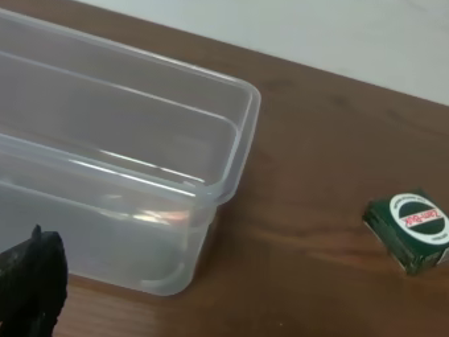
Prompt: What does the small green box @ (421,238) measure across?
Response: 6.1 centimeters

